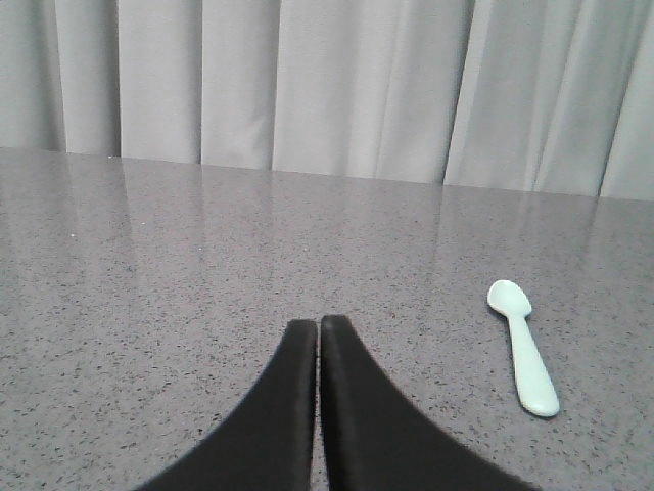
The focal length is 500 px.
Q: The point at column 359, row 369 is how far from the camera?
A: Around 3.6 inches.
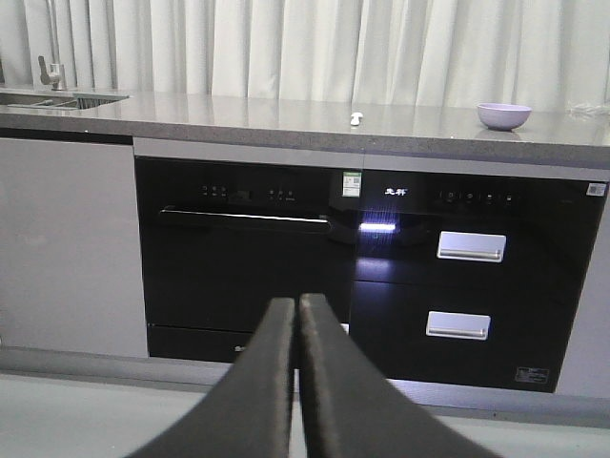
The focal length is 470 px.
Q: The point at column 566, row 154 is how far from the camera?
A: Around 43.5 inches.
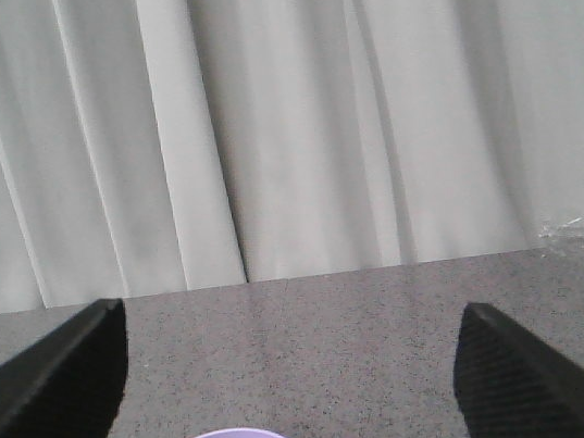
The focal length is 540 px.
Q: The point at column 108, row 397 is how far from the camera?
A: Around 4.4 inches.
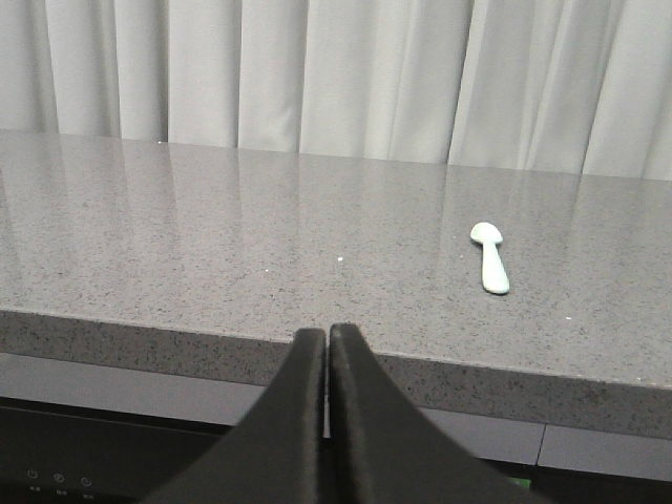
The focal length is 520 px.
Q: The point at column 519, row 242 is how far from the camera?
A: Around 22.6 inches.
